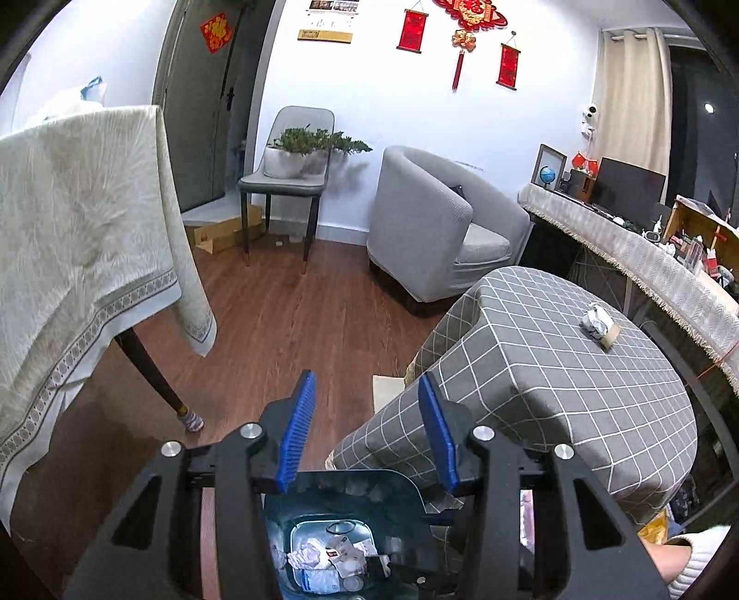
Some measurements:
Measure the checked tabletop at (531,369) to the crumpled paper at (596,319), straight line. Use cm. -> 18.5 cm
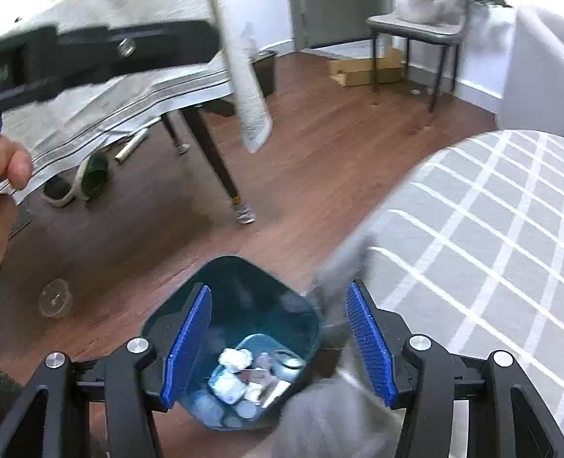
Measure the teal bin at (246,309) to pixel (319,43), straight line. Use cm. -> 225.6 cm
